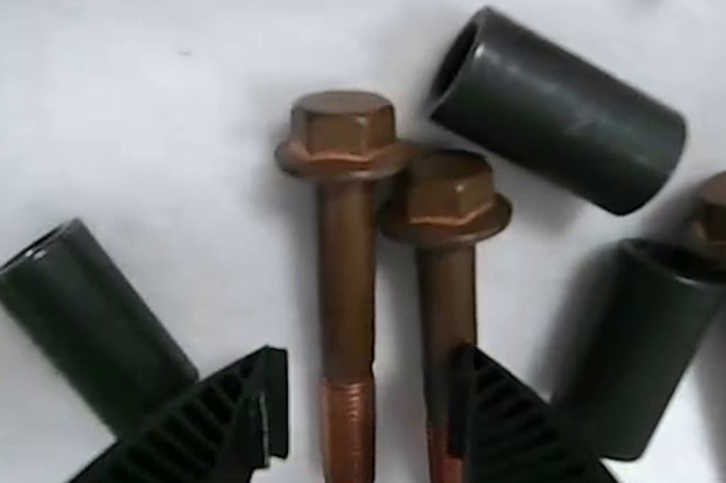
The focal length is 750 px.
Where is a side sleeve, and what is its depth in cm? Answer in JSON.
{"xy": [641, 340], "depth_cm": 12.0}
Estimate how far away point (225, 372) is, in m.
0.124
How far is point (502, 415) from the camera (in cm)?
11.0
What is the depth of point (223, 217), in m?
0.128
